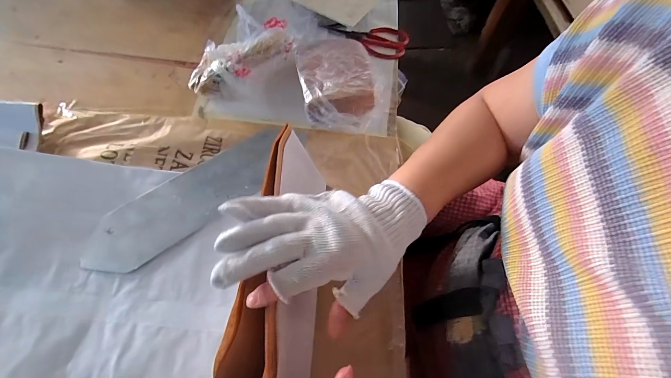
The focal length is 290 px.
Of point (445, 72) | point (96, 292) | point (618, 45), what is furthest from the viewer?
point (445, 72)

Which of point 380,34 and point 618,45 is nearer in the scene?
point 618,45

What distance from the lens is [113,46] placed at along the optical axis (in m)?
0.590

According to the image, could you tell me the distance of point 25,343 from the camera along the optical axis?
315 mm

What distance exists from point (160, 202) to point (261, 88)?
0.257 meters

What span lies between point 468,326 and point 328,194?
215mm

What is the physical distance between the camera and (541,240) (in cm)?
25.2

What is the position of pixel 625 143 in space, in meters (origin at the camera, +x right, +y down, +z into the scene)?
(0.215, -0.034, 0.215)

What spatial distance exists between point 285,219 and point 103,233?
11.88 inches

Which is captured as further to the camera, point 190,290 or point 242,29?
point 242,29

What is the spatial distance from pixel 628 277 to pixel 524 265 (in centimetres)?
6.4

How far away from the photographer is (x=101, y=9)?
665 mm

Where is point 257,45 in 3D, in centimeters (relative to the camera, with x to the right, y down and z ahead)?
(-13.6, -24.9, 50.6)

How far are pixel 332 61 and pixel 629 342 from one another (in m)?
0.479

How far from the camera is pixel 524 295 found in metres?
0.244

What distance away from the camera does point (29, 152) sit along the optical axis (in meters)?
0.418

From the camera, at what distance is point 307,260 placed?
223 millimetres

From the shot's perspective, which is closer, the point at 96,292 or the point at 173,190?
the point at 96,292

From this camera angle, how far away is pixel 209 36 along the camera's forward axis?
63.4 centimetres

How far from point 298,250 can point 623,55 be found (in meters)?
0.268

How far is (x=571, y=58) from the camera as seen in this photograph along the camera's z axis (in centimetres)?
23.6

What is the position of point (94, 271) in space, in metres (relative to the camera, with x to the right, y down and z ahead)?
(-0.300, 0.103, 0.362)

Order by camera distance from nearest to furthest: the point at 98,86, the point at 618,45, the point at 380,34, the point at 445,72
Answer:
the point at 618,45
the point at 98,86
the point at 380,34
the point at 445,72
